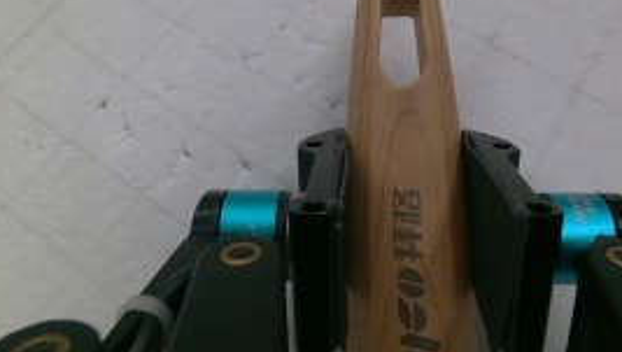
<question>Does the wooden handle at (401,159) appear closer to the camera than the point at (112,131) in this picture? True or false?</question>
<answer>True.</answer>
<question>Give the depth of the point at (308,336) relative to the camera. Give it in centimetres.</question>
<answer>7.5 centimetres.</answer>
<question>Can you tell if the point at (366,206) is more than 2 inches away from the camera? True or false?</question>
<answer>True.</answer>
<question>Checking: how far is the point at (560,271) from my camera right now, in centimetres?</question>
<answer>7.1 centimetres.</answer>
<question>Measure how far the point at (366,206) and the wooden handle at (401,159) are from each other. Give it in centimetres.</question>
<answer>0.9 centimetres.</answer>
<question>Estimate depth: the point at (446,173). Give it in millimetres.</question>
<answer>78 millimetres.</answer>
